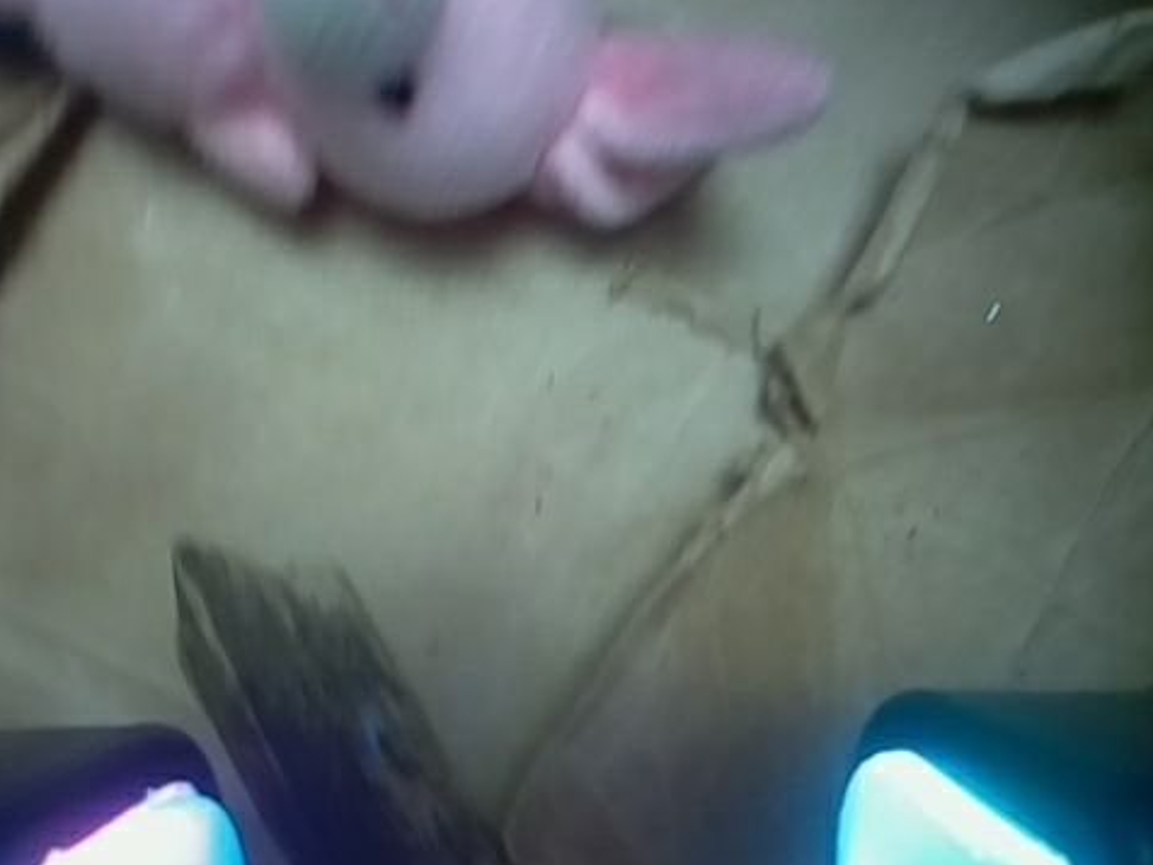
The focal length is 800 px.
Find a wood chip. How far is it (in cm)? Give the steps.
Pixel: (337, 778)
Endpoints: (260, 811), (426, 715)
Size in the image = √((426 - 260)² + (811 - 715)²) = 192 px
Physical size ≈ 2.7 cm
Depth = focal length × physical size / size in the image = 800 × 2.7 / 192 = 11.2 cm
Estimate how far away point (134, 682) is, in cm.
11.4
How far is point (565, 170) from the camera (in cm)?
9.4
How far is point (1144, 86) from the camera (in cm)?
9.7
